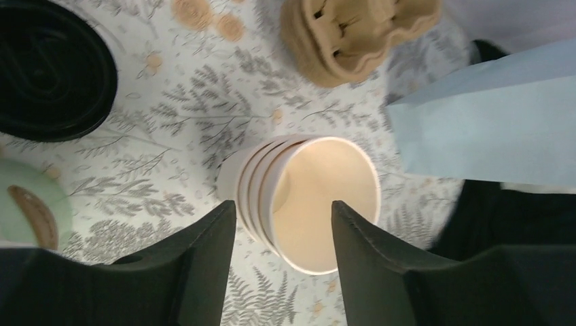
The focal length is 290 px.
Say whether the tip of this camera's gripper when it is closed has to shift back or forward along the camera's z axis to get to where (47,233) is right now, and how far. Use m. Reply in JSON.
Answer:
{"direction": "forward", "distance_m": 0.023}

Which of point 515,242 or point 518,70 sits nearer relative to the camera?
point 518,70

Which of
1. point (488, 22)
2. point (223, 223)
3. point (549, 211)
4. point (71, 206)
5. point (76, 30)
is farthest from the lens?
point (488, 22)

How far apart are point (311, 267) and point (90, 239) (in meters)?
0.202

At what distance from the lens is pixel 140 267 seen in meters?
0.062

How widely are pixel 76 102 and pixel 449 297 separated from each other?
0.250 metres

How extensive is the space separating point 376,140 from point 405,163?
0.066 metres

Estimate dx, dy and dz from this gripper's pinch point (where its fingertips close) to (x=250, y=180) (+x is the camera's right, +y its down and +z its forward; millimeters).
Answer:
(-24, -9, 50)

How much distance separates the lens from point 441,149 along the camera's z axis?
382mm

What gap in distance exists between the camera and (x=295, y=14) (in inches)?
10.51

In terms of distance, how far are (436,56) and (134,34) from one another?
44.8 centimetres

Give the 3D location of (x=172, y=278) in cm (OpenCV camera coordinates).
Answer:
(-2.7, 2.6, 6.7)

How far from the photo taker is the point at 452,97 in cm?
34.0

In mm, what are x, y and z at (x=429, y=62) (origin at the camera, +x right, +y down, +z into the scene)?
(229, -170, 474)

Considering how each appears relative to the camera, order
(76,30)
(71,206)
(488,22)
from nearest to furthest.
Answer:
1. (76,30)
2. (71,206)
3. (488,22)

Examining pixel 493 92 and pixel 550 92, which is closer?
pixel 550 92

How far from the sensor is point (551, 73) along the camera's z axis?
0.271 m

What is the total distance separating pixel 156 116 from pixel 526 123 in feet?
1.202

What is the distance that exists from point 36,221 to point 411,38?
0.381 metres

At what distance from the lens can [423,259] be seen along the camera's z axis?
73 mm

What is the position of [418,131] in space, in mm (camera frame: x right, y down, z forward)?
(177, -48, 401)

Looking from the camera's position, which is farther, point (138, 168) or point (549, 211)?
point (549, 211)

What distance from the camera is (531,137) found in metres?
0.292

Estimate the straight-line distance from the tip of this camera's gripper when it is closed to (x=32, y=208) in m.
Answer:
0.147

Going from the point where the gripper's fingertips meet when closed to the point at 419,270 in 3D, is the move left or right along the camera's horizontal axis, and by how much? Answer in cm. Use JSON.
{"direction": "right", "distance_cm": 2.6}

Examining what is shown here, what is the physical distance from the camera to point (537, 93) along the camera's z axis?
0.273m

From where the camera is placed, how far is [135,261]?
0.072 meters
